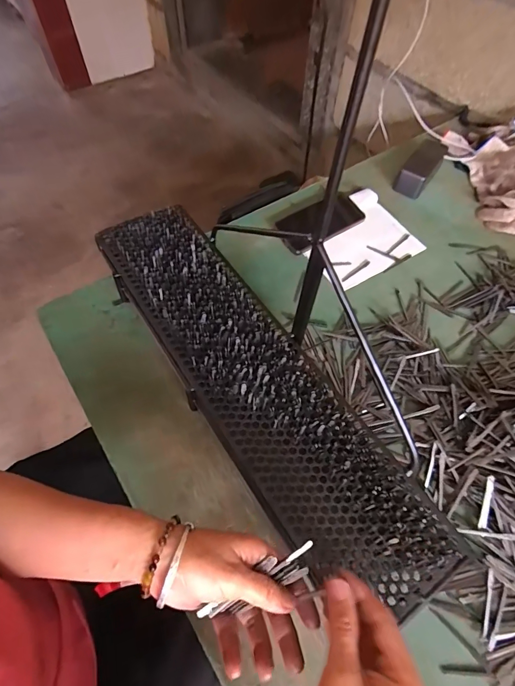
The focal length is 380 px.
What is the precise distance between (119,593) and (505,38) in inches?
49.43

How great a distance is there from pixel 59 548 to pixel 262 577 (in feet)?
0.529

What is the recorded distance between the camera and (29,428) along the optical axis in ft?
3.827

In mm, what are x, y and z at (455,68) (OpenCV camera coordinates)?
(486, -676, 932)

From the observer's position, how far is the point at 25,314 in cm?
131.1

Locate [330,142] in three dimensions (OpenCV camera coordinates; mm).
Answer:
(258, -705, 1330)

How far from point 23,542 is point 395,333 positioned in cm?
51.3

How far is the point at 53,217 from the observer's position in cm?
154.2

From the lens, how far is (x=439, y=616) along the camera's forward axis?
15.61 inches

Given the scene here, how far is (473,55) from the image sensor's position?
2.907 feet

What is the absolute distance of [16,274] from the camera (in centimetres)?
140.5

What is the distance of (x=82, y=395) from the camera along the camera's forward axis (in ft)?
1.710

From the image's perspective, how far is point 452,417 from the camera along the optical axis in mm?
497

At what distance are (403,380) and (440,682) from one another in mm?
323

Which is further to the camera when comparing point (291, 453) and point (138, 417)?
point (138, 417)

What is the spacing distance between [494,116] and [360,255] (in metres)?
0.600

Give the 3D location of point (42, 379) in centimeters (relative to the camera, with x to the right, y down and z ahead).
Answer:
(-66.6, 11.3, 117.5)

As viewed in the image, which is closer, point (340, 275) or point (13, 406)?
point (340, 275)

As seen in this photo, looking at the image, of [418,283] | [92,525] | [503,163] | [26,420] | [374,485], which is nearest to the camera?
[92,525]

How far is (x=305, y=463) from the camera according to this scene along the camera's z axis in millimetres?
408

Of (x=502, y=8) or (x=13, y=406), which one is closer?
(x=502, y=8)

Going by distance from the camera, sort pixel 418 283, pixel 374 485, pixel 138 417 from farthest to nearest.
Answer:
pixel 418 283
pixel 138 417
pixel 374 485

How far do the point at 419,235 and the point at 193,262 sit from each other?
1.433ft
